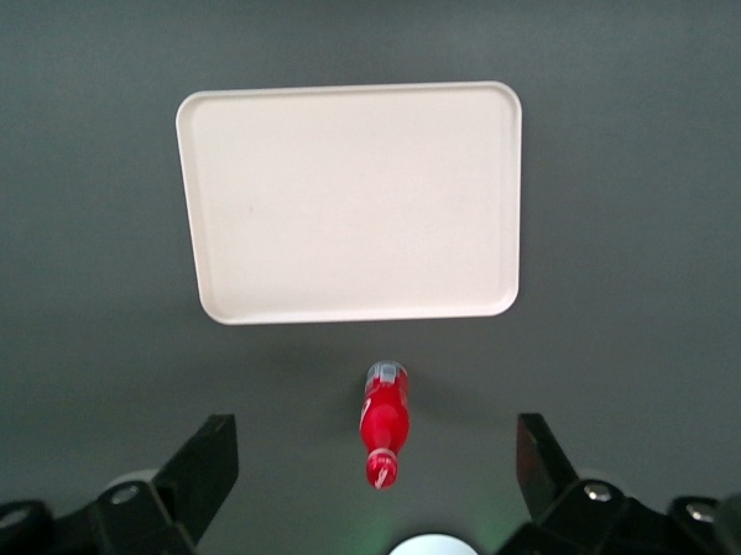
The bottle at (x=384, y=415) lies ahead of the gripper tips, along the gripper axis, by 32.1 cm.
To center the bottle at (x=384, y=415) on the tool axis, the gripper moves 1.0 cm left and 15.2 cm down.
